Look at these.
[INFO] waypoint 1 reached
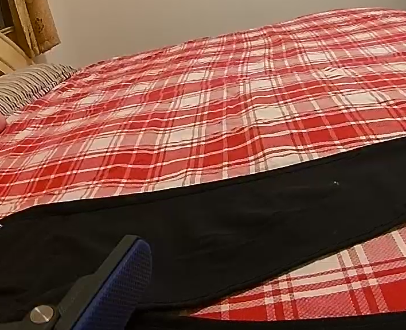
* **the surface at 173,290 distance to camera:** 10.9 inches
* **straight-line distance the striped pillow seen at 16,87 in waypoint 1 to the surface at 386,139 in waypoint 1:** 42.6 inches
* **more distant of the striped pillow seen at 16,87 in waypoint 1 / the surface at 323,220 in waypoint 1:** the striped pillow seen at 16,87 in waypoint 1
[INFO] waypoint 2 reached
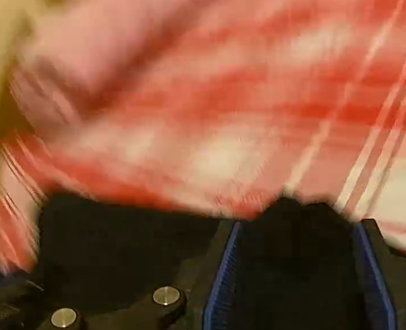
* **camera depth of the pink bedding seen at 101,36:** 20.5 inches
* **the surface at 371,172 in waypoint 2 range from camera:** 5.3 inches
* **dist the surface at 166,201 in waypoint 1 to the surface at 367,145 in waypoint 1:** 9.5 inches
